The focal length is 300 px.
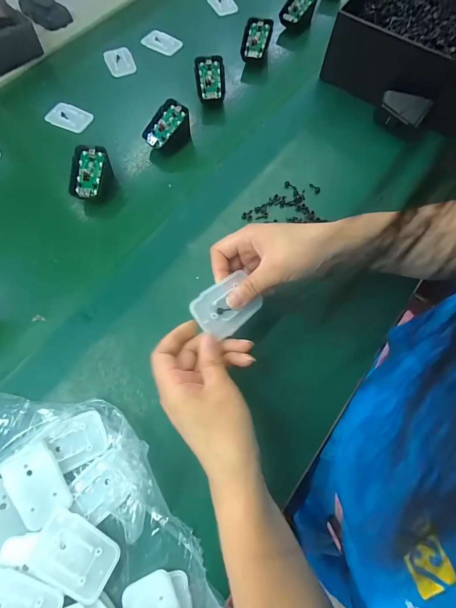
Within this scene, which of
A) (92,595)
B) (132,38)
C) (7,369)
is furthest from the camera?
(132,38)

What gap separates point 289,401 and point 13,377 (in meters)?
0.293

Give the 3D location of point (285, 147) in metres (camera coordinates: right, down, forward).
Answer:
(0.087, -0.234, 0.442)

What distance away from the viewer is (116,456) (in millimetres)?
282

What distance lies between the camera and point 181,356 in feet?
0.838

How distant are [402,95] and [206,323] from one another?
42.6cm

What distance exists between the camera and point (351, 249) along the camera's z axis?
10.04 inches

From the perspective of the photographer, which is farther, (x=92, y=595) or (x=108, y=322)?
(x=108, y=322)

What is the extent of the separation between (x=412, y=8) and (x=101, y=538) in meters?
0.723

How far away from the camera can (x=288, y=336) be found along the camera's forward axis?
1.128ft

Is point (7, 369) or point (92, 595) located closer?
point (92, 595)

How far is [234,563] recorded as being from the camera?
20.2 centimetres

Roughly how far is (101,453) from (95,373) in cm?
7.8

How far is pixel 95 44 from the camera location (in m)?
0.504

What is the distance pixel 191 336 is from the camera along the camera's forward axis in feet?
0.865

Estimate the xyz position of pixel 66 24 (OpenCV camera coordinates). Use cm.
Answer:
(-29.3, -50.7, 53.7)

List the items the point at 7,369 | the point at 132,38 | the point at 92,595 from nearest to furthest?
the point at 92,595
the point at 7,369
the point at 132,38

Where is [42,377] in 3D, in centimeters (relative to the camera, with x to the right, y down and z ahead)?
(-19.4, 7.7, 30.8)

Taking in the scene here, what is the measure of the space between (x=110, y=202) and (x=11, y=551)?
1.241 ft

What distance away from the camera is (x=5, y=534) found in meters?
0.252

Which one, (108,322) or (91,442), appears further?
(108,322)

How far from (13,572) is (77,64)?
68.5cm

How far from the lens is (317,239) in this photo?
0.822 ft
